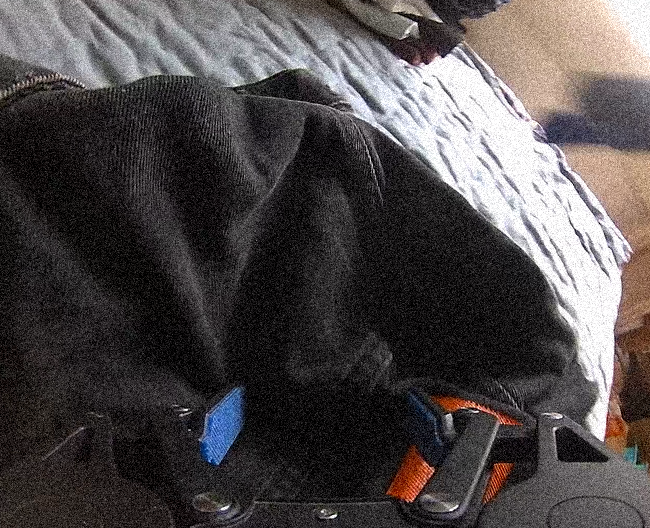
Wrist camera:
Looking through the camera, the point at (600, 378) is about 38.3 centimetres away.
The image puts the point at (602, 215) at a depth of 61.8 centimetres.
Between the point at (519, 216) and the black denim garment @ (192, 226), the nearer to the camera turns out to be the black denim garment @ (192, 226).
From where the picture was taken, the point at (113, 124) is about 11.0 centimetres away.
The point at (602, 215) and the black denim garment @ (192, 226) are 77.0 centimetres apart.
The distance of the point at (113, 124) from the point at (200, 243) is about 5.5 centimetres.
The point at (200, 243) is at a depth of 13.8 centimetres.
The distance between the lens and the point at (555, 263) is 42.1 centimetres.
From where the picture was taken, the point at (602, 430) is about 35.8 centimetres away.
